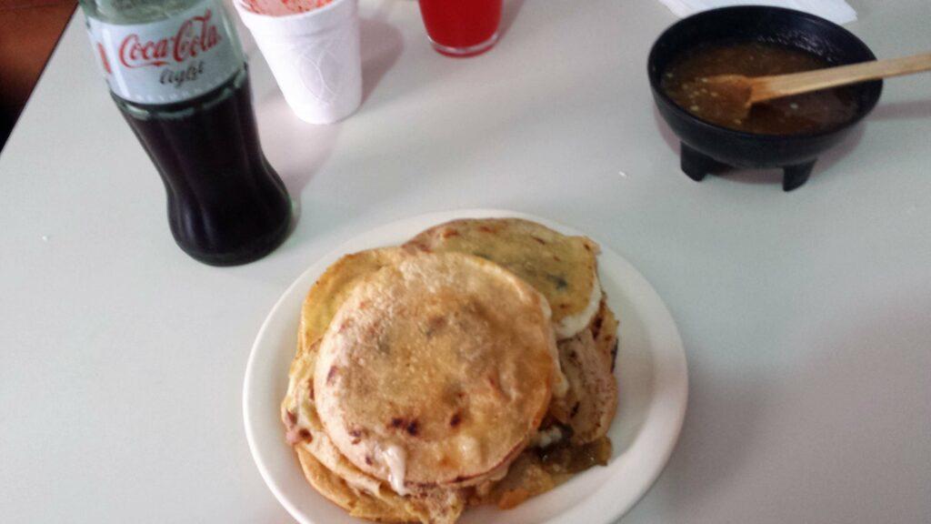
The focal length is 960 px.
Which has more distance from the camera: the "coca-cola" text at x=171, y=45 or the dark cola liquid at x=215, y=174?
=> The dark cola liquid.
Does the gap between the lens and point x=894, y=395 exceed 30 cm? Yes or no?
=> Yes.
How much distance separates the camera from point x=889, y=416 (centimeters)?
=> 44.9 cm.
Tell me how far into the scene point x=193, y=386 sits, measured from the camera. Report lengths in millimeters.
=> 487 mm.
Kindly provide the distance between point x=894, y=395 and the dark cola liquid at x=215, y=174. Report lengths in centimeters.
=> 35.5 cm.
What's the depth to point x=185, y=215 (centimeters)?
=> 52.9 cm.
